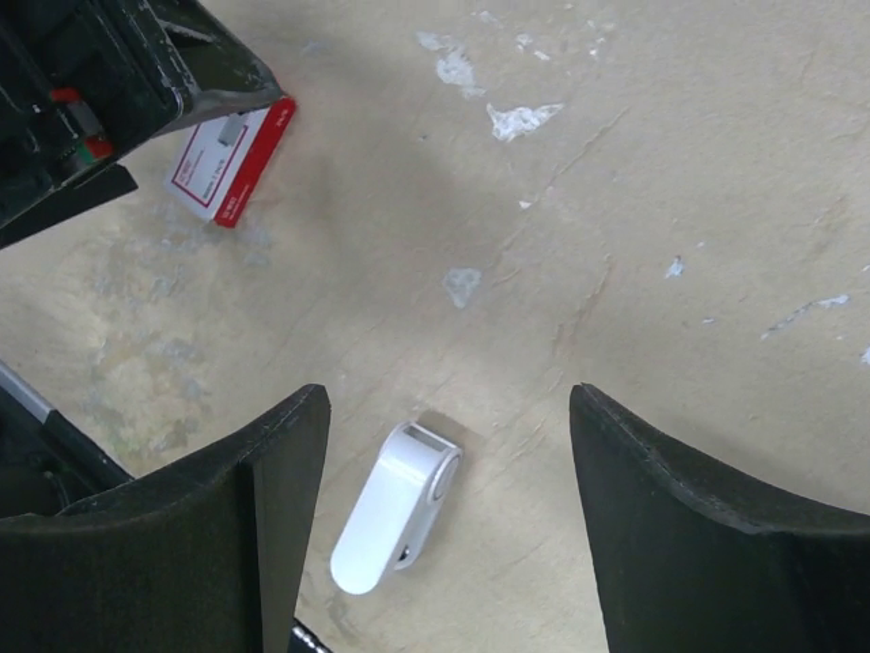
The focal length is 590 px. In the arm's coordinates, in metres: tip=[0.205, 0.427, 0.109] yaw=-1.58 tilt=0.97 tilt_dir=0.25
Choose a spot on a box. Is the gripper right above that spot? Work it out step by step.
Box: pixel (230, 166)
Spot straight below the gripper: (535, 380)
Error right in the image ≈ -0.136 m
Error up in the image ≈ 0.097 m
Image right, in the arm's axes = (cos(yaw), sin(yaw)) = (cos(-1.58), sin(-1.58)) = (-0.009, -1.000)
Image up, in the arm's axes = (-sin(yaw), cos(yaw)) = (1.000, -0.009)
Move = error right · image right + error up · image up = -0.136 · (-0.009, -1.000) + 0.097 · (1.000, -0.009) = (0.098, 0.135) m
Goal = tip + move = (0.205, 0.427) + (0.098, 0.135) = (0.303, 0.562) m
Length of the move = √(0.098² + 0.135²) = 0.167 m
Lined up (within 0.02 m)? 0.167 ≥ 0.02, so no
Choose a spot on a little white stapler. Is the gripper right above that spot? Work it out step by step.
Little white stapler: pixel (398, 508)
Spot straight below the gripper: (535, 380)
Error right in the image ≈ -0.045 m
Error up in the image ≈ -0.047 m
Image right, in the arm's axes = (cos(yaw), sin(yaw)) = (cos(-1.58), sin(-1.58)) = (-0.009, -1.000)
Image up, in the arm's axes = (-sin(yaw), cos(yaw)) = (1.000, -0.009)
Move = error right · image right + error up · image up = -0.045 · (-0.009, -1.000) + (-0.047) · (1.000, -0.009) = (-0.047, 0.045) m
Goal = tip + move = (0.205, 0.427) + (-0.047, 0.045) = (0.158, 0.472) m
Length of the move = √((-0.047)² + 0.045²) = 0.065 m
Lined up (within 0.02 m)? 0.065 ≥ 0.02, so no
